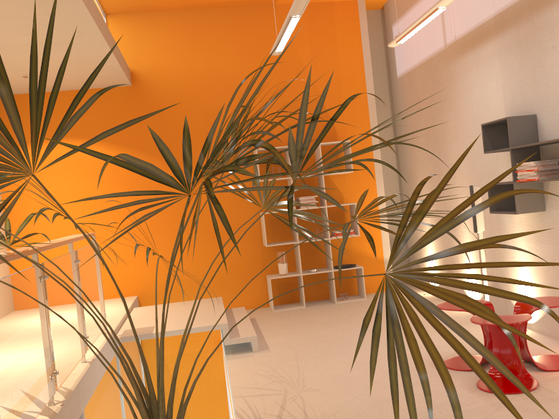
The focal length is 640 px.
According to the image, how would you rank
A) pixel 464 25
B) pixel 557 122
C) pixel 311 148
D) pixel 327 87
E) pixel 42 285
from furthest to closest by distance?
1. pixel 464 25
2. pixel 557 122
3. pixel 42 285
4. pixel 311 148
5. pixel 327 87

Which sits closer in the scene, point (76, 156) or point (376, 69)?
point (76, 156)

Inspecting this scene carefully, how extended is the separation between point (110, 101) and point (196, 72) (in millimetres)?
1130

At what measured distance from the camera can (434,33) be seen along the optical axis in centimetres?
698

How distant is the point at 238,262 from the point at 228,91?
2183 millimetres

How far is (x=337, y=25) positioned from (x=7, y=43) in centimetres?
423

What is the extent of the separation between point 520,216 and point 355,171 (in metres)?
3.05

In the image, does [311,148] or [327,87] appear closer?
[327,87]

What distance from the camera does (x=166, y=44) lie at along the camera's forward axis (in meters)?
7.99

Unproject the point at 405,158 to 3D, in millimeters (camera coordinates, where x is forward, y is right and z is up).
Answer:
(8409, 1681, 673)

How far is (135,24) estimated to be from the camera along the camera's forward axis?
7.94 m

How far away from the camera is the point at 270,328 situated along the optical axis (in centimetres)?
684

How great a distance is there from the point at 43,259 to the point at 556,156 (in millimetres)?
5918

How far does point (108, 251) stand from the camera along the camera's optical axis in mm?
7928

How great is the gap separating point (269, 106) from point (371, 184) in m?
1.67

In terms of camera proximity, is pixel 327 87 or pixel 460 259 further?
pixel 460 259

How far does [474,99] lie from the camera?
6.16m

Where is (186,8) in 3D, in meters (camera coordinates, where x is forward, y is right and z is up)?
(7.95, -1.16, 2.51)

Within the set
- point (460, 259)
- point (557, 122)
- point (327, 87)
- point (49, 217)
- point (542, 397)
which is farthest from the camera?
point (49, 217)

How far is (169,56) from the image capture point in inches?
315

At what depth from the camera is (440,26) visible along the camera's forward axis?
680cm

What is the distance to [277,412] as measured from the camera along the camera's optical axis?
417cm

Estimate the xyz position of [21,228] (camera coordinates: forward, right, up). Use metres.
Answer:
(3.19, -1.27, -0.09)
